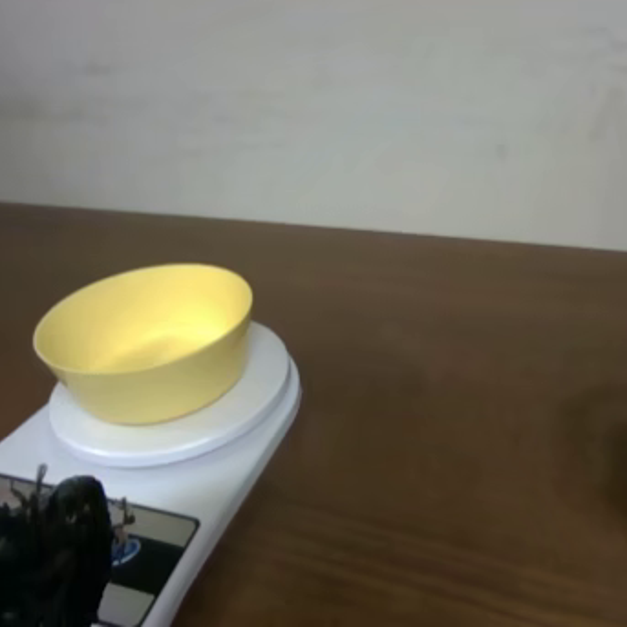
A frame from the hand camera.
Estimate how much forward motion is left before the fingertips draw level with the pale-yellow bowl near (x=139, y=340). Use inches. Digits only.
Answer: 10.6
Can you tell me the distance from the gripper's fingers to the white scale near (x=185, y=463) in inches? Digits only.
Answer: 10.1
How far should you strafe to line up with the pale-yellow bowl near (x=139, y=340) in inches? Digits only. Count right as positive.
Answer: -6.7
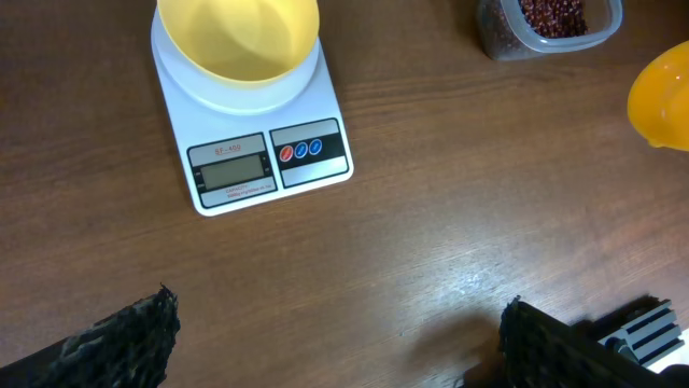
Estimate how much forward motion is left before the fingertips draw level with the white scale near (x=262, y=136). Use inches. Digits only.
Answer: 9.5
Can you tell me the distance from the gripper's fingers to the yellow scoop near (x=659, y=95) in inches? Digits only.
Answer: 9.6
How far should you strafe to line up with the white scale near (x=262, y=136) in inches? Digits only. Positive means right.
Answer: -3.0
